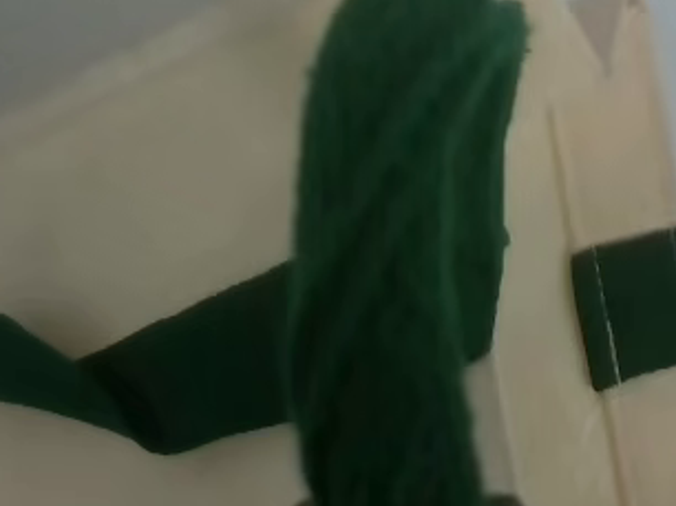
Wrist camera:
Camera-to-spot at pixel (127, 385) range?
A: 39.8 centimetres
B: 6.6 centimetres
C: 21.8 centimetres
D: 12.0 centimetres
A

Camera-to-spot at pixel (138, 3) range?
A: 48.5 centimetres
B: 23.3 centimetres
A

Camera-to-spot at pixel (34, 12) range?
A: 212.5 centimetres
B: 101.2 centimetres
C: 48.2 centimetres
C

